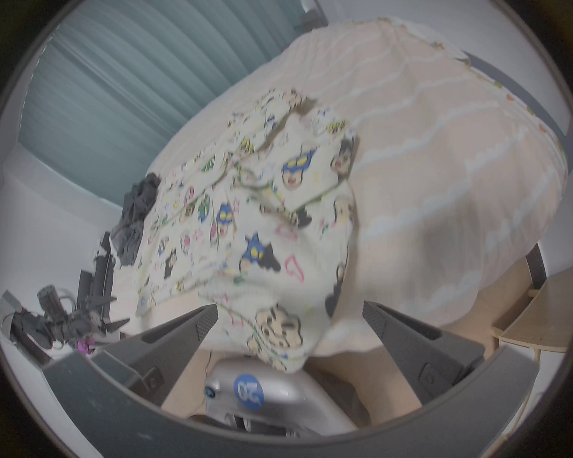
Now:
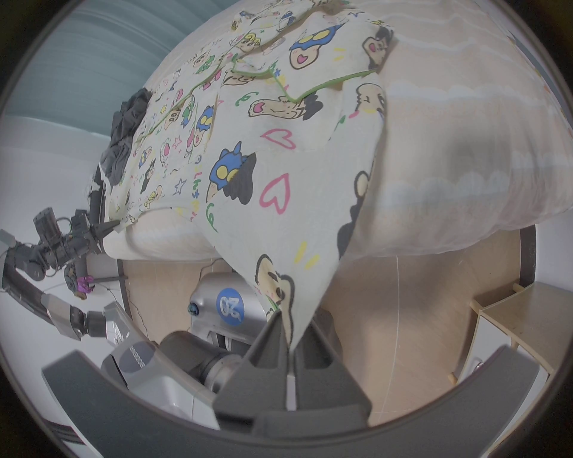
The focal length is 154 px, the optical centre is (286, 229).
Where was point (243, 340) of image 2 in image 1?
[263, 420]
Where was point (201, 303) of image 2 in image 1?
[217, 387]
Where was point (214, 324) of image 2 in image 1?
[231, 407]
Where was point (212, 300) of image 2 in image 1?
[229, 384]
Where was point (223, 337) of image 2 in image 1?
[241, 419]
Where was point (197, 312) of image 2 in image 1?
[213, 395]
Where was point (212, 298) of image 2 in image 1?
[228, 382]
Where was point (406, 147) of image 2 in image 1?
[386, 279]
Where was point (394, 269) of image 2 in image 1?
hidden
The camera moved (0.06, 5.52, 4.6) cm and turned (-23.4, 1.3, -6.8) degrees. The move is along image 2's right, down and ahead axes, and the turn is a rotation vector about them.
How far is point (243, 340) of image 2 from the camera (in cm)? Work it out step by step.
Match in image 1: (263, 420)
Lens distortion: too large to triangulate
Estimated depth ≈ 33.6 cm
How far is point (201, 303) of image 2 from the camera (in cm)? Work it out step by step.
Match in image 1: (217, 387)
Lens distortion: too large to triangulate
Estimated depth ≈ 39.4 cm
